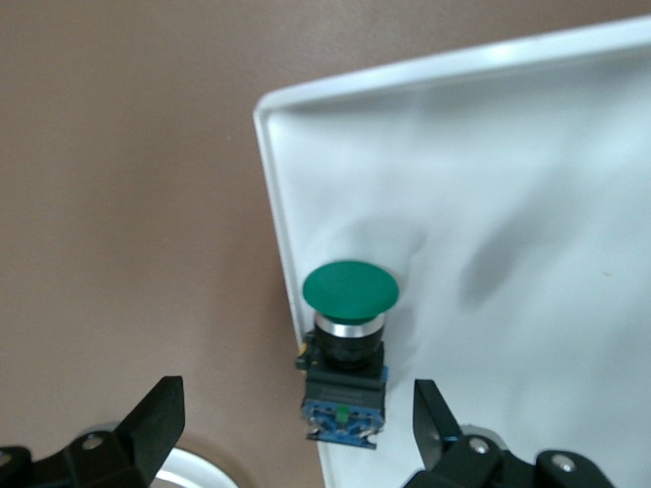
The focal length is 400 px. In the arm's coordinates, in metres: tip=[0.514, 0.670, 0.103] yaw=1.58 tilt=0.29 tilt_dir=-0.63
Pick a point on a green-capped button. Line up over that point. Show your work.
Green-capped button: at (351, 292)
Where the gripper would land: (323, 324)
Error right in the image ~ 0.014 m
Error up in the image ~ 0.016 m
Image right, in the arm's axes = (cos(yaw), sin(yaw)) = (cos(1.58), sin(1.58)) = (-0.009, 1.000)
Image up, in the arm's axes = (-sin(yaw), cos(yaw)) = (-1.000, -0.009)
Move = error right * image right + error up * image up = 0.014 * (-0.009, 1.000) + 0.016 * (-1.000, -0.009) = (-0.016, 0.014) m
Target = tip + move = (0.514, 0.670) + (-0.016, 0.014) = (0.498, 0.684) m
Distance to move = sqrt((-0.016)**2 + 0.014**2) = 0.021 m
Lined up to begin with (within 0.02 m)? 0.021 >= 0.02, so no
